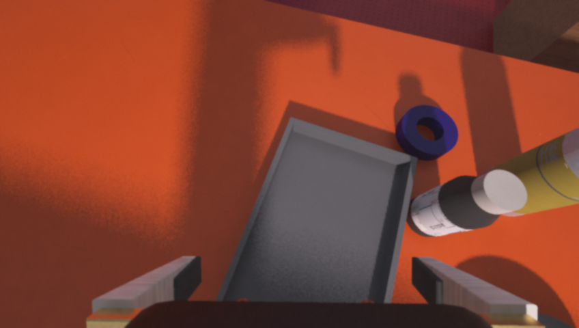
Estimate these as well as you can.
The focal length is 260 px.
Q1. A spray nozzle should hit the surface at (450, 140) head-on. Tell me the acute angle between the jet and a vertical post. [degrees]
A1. 0

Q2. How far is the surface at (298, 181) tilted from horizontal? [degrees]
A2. 0

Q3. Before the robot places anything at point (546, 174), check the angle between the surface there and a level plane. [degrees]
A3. 90

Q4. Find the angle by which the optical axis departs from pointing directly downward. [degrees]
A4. 21

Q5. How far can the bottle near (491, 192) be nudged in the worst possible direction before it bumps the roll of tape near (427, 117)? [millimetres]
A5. 46

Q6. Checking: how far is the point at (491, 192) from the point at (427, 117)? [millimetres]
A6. 151

